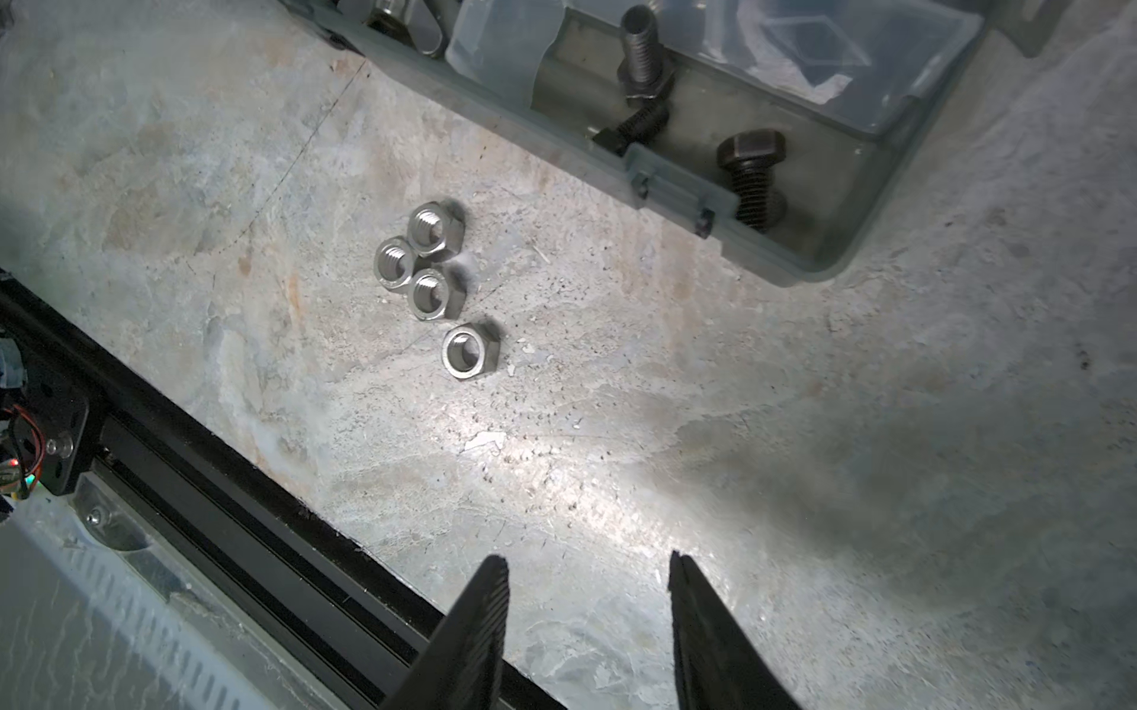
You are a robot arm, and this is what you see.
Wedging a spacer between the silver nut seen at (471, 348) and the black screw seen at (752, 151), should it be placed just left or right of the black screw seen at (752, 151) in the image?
left
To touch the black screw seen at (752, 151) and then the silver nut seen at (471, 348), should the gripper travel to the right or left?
left
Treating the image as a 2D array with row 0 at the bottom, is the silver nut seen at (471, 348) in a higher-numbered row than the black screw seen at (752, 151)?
no
